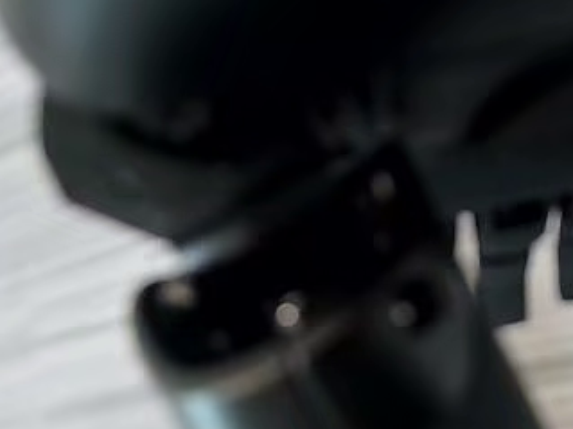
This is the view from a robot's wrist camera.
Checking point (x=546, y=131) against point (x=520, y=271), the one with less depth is point (x=546, y=131).
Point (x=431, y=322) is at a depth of 6.3 centimetres.
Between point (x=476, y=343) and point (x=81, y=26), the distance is 5.4 centimetres.
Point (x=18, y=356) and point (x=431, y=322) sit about 109.7 centimetres from each other.
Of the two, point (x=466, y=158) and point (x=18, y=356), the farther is point (x=18, y=356).
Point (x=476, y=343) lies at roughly 6.6 centimetres from the camera.
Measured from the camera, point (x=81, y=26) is 5.7 centimetres away.
